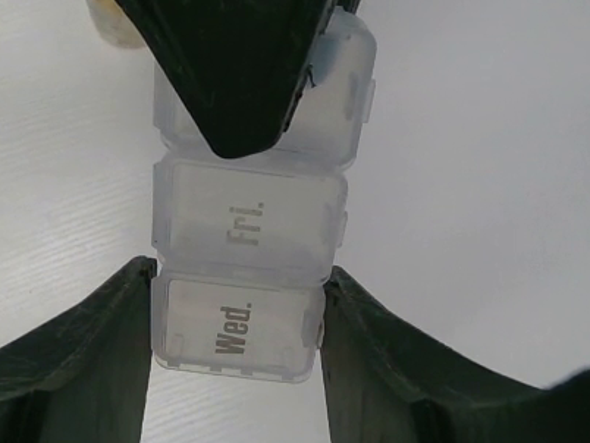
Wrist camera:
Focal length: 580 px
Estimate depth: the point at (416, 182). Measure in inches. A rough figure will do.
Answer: Roughly 17 inches.
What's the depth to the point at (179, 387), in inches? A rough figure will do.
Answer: It's about 15 inches away.
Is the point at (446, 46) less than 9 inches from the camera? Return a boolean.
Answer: false
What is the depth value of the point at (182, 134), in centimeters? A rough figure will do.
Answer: About 12 centimeters from the camera.
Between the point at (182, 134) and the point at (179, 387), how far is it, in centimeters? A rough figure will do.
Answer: About 31 centimeters apart.
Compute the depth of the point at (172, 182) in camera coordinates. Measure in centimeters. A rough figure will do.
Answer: That's 12 centimeters.
